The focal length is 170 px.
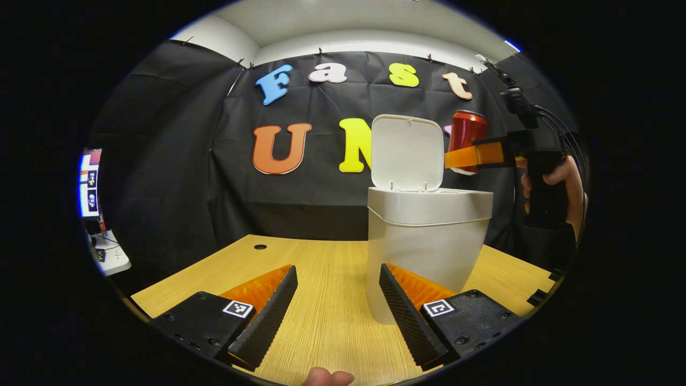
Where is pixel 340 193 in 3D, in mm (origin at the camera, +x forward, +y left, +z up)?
(734, 6, 15)

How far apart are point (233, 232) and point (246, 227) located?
82 mm

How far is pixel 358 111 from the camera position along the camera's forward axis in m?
0.75

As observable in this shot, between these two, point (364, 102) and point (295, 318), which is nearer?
point (295, 318)

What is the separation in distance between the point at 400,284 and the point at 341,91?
0.94 metres

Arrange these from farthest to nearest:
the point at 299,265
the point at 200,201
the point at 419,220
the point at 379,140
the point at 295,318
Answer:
the point at 200,201 > the point at 299,265 > the point at 379,140 > the point at 295,318 > the point at 419,220

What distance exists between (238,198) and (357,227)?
591mm

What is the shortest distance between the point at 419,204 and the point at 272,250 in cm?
56.6

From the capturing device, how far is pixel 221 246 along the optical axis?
72.4cm

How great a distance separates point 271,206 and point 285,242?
0.19 meters

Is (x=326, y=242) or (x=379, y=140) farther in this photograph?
(x=326, y=242)

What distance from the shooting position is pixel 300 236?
747 millimetres

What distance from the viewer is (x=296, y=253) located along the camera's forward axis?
57.5 centimetres

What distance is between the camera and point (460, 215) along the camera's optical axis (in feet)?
0.59

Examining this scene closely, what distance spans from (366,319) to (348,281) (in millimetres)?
161

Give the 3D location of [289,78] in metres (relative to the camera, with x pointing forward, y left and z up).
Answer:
(0.722, 0.299, 0.769)

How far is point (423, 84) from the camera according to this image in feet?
2.46

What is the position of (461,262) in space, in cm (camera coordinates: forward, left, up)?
(20.2, -19.0, -11.7)

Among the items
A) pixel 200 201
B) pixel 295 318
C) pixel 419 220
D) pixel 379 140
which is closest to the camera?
pixel 419 220

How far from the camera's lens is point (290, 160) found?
74.3cm

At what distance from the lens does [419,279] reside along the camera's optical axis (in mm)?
107

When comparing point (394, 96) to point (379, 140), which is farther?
point (394, 96)

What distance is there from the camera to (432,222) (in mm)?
185
